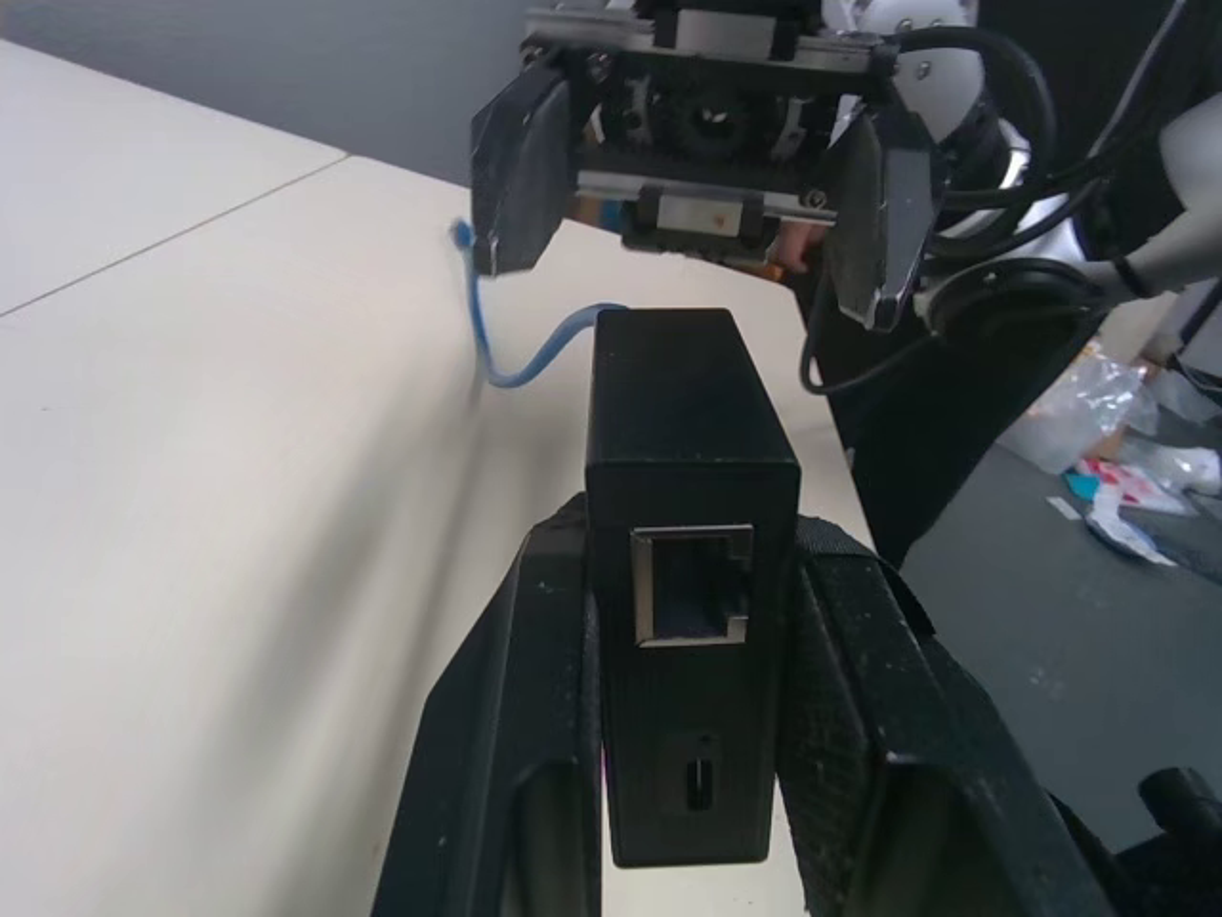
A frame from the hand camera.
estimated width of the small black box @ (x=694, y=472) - 19 millimetres
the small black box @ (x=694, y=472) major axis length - 79 millimetres
